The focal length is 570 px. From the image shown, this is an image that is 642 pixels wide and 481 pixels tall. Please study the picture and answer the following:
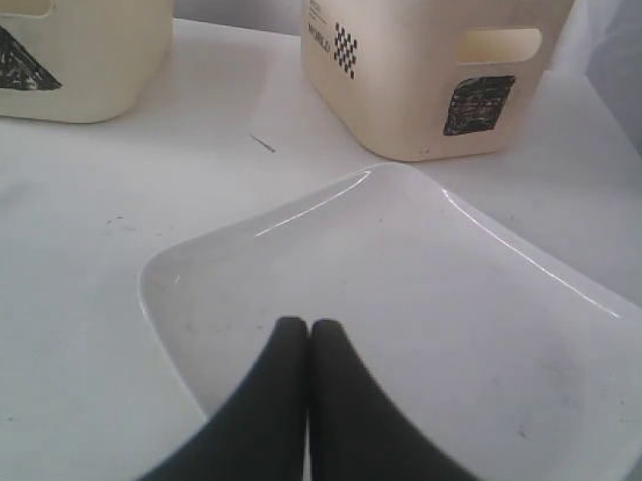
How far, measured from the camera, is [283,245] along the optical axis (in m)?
0.41

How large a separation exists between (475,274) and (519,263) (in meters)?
0.04

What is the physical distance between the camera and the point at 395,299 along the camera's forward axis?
373mm

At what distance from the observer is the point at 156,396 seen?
1.000 feet

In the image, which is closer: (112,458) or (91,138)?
(112,458)

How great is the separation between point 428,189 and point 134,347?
0.26m

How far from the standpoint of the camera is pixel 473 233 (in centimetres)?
43.1

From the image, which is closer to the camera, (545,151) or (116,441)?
(116,441)

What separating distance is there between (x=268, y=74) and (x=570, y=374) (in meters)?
0.45

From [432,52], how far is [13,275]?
1.075 feet

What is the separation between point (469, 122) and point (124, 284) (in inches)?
12.14

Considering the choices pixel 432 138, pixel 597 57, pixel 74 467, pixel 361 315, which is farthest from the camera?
pixel 597 57

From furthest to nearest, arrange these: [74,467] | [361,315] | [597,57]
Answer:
[597,57], [361,315], [74,467]

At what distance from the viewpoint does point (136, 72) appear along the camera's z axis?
20.98 inches

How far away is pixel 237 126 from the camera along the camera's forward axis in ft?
1.76

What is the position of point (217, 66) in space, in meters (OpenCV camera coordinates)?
(-0.118, -0.199, 0.642)

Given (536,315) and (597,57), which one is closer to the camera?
(536,315)

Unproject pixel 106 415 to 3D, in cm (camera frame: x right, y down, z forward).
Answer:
(-10.8, 8.8, 29.4)

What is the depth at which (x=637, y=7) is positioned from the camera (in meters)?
0.71

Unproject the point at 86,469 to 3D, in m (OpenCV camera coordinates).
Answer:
(-0.109, 0.106, 0.273)

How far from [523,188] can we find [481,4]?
0.535ft

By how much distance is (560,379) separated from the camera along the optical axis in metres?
0.34

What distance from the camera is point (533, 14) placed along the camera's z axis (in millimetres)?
428
